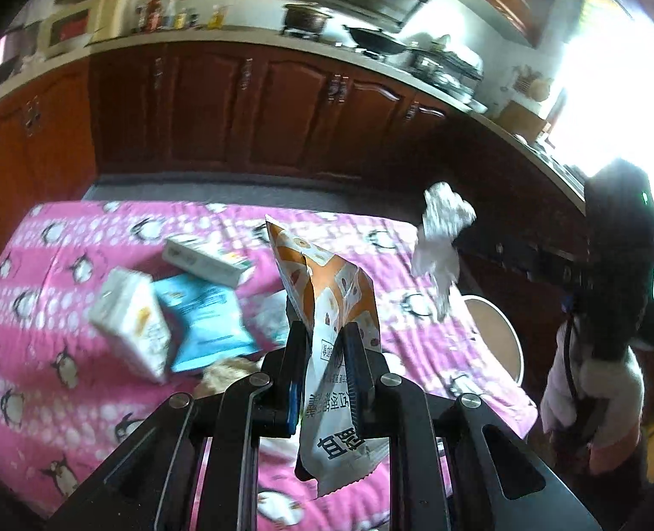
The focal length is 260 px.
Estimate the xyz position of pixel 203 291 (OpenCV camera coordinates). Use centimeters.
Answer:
(-13.1, 2.8, 25.7)

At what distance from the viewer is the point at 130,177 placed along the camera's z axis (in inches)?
39.47

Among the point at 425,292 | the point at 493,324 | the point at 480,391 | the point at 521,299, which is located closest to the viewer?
the point at 480,391

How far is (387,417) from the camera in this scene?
0.068 m

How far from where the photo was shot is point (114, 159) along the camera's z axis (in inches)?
35.43

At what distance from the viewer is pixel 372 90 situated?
1045 millimetres

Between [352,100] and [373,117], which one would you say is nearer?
[352,100]

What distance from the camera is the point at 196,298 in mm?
249

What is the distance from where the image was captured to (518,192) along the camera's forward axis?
3.276ft

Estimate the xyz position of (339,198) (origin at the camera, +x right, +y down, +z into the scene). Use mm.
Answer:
(70, -385, 1484)

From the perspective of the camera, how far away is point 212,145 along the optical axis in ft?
3.504

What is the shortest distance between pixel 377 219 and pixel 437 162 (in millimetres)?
1286

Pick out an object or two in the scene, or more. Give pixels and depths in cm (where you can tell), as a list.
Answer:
- blue packet (203, 317): 22.3 cm
- tissue (440, 244): 17.6 cm
- orange-and-white snack wrapper (322, 296)
- white box (205, 262): 26.6 cm
- pink penguin-print tablecloth (71, 322)
- white carton (132, 322): 13.6 cm

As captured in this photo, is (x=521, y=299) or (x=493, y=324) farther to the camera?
(x=521, y=299)

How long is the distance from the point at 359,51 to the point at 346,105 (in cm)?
42.6

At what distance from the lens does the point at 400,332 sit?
1.099 feet

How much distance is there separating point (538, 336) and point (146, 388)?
1.372 metres

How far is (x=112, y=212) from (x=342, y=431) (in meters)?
0.435
